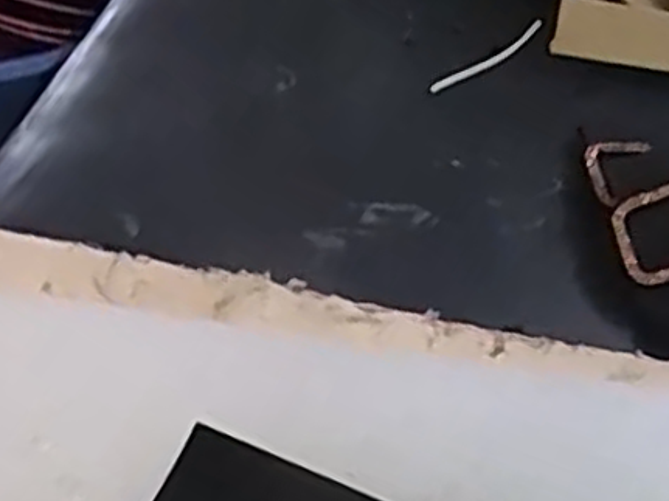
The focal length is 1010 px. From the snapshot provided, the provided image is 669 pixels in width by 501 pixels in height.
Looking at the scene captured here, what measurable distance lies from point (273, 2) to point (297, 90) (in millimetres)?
52

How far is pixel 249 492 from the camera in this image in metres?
0.193

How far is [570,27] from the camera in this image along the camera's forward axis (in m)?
0.356

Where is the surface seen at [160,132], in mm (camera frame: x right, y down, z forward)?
(-55, -38, 335)

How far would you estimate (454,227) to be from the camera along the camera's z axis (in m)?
0.311

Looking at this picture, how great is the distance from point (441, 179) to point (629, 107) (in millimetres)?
81

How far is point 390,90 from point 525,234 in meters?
0.075

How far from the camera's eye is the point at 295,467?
7.66 inches

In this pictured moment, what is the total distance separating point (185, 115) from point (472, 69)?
3.98 inches

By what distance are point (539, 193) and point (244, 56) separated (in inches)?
4.57

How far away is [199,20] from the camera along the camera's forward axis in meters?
0.379

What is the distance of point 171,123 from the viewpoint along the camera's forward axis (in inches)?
13.27

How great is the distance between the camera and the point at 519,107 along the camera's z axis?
35.0cm

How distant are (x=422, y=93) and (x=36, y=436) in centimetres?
19.1

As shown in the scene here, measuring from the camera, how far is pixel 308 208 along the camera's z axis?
0.310 meters

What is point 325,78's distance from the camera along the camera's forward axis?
35.2cm

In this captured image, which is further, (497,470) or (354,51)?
(354,51)

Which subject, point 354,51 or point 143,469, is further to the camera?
point 354,51

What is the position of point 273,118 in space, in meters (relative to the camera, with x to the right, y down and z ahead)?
(-0.019, -0.044, 0.339)

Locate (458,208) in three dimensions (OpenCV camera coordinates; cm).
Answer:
(3.9, -1.3, 31.6)
